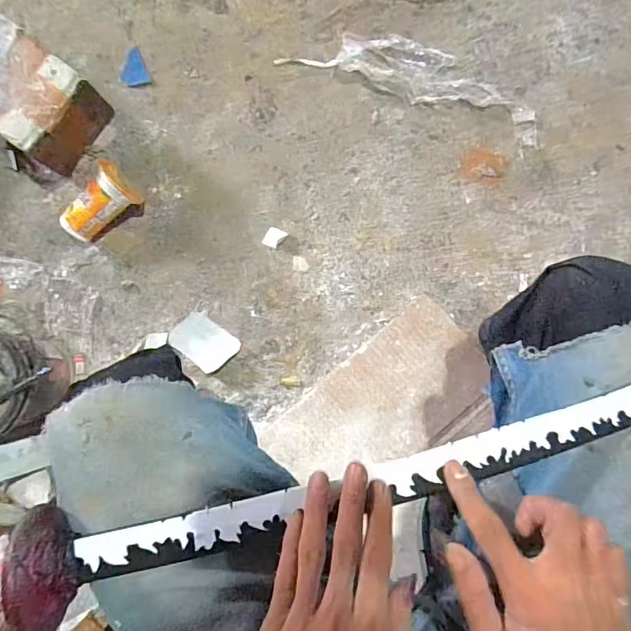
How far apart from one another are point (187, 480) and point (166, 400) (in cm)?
5.4

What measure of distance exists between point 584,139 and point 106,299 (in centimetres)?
70.4

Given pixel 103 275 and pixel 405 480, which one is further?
pixel 103 275

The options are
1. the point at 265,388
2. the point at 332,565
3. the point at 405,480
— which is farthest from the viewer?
the point at 265,388

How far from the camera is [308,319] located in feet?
2.112

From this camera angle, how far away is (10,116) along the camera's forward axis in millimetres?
576

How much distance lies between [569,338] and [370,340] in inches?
11.74

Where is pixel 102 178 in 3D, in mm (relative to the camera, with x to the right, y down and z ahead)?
(-267, -171, 596)

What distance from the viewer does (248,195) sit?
66.0cm

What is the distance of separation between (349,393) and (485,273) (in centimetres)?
24.8

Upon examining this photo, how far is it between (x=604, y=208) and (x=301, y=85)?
0.461 meters

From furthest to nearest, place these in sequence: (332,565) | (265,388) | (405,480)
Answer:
1. (265,388)
2. (405,480)
3. (332,565)

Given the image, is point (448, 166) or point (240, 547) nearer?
point (240, 547)

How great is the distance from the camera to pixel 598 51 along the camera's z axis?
68.8 cm

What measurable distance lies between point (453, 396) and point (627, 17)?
1.986 ft

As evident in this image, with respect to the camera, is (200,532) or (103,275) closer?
(200,532)

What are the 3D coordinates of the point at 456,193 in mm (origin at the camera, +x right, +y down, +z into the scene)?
(197, -170, 663)

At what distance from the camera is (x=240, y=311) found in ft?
2.114

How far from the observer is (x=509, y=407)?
38.8 cm

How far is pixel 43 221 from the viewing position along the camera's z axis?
66.4cm

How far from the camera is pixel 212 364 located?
632 mm

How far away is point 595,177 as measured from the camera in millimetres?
667

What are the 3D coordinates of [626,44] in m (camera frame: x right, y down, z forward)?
(0.448, -0.390, 0.689)
